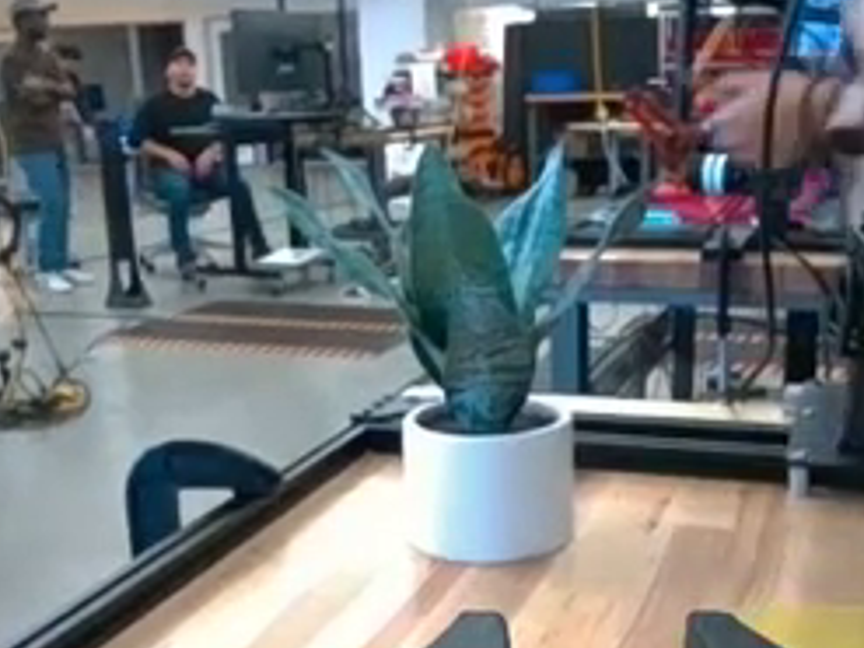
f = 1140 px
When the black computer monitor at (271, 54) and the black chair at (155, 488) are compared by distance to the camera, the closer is the black chair.
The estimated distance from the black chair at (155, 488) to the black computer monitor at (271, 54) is 428 centimeters.
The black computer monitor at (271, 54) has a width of 43 centimeters.
